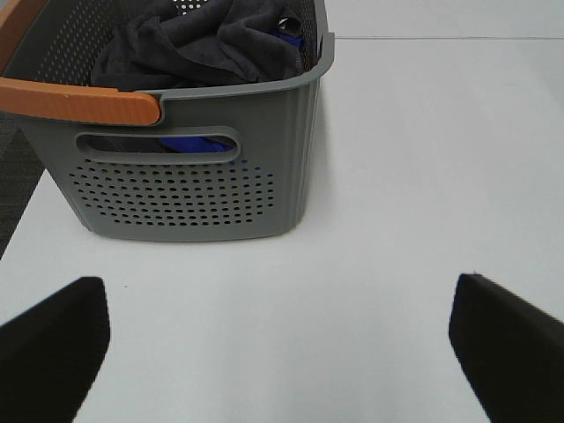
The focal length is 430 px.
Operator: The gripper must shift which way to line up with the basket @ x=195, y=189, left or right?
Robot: I'm going with left.
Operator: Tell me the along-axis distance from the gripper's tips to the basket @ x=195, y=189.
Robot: I'd say 24.3 centimetres.
